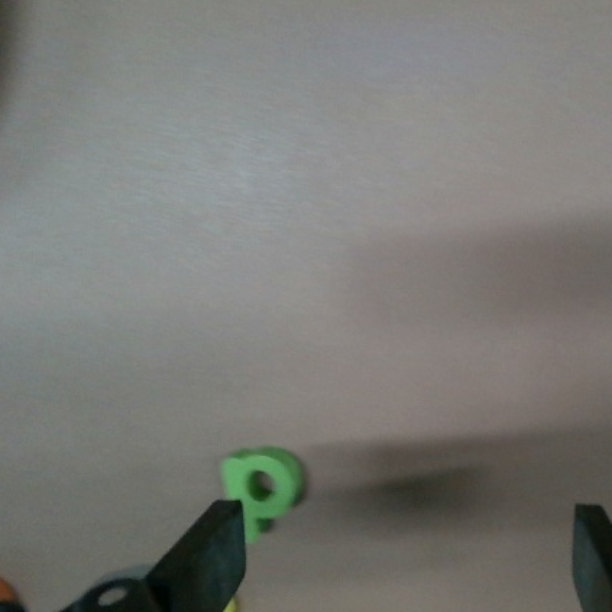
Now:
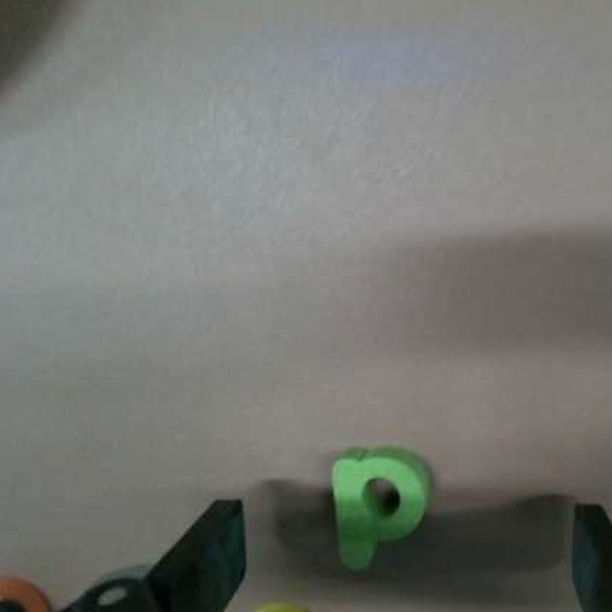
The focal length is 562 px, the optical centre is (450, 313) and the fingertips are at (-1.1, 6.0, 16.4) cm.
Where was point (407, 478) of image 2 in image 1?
[280, 470]
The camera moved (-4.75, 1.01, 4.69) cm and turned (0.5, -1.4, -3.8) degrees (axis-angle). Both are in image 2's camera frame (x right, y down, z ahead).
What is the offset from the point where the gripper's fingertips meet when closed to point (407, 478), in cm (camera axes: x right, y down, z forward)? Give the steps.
Same point in image 1: (280, 470)
Lens distortion: small
Without the rotation = (280, 470) rotated by (-0.5, 1.4, 3.8) degrees = (284, 463)
Parallax in x = 284 - 407 = -123 px
Pixels from centre = 284 - 450 = -166 px
Depth = (focal length × move right - pixels from centre × move ahead) / parallax = (562 × (-4.75) - (-166) × 4.69) / (-123) = (-2669.5 - (-778.54)) / (-123) = -1890.96 / (-123) = 15.4 cm
Right of the camera = (x - centre x) × depth / focal length = (407 - 450) × 15.4 / 562 = -1.2 cm
Down from the camera = (y - centre y) × depth / focal length = (478 - 313) × 15.4 / 562 = 4.5 cm
From the fingertips = (right, down, depth) - fingertips = (-1.2, 4.5, 15.4) - (-1.1, 6.0, 16.4) = (-0.1, -1.5, -1.0) cm
Is that point where the fingertips would close? maybe
